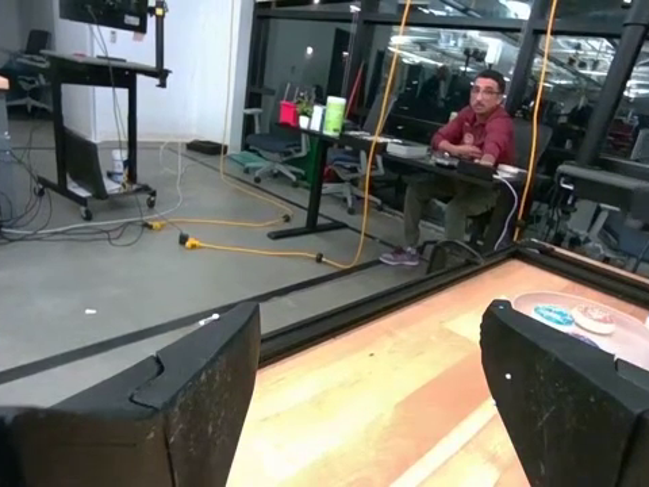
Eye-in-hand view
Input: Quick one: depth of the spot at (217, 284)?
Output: about 2.2 meters
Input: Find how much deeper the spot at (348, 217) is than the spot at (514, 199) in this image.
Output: about 1.6 meters
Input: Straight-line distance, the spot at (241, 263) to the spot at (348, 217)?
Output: about 1.3 meters
